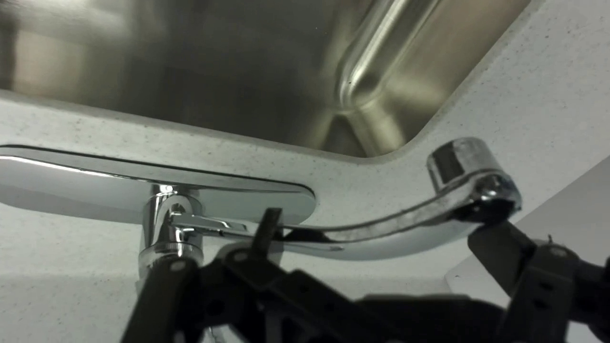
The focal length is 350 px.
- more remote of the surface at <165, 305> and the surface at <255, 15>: the surface at <255, 15>
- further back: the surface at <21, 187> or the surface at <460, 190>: the surface at <21, 187>
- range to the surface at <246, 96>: 376 millimetres
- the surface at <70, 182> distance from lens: 247 millimetres
